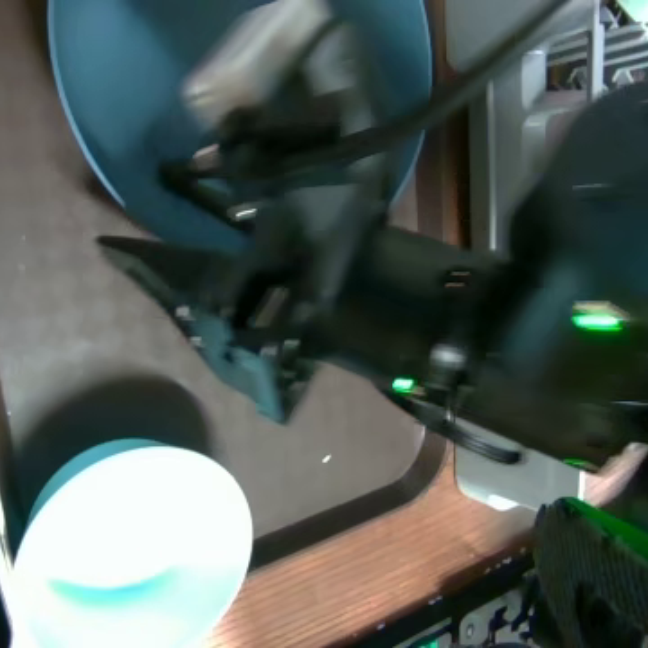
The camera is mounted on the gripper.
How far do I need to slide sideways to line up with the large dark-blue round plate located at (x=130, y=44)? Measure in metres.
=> Left: 0.064m.
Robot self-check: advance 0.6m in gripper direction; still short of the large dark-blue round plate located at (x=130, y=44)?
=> No.
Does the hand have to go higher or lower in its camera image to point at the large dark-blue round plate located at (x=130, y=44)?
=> Up.
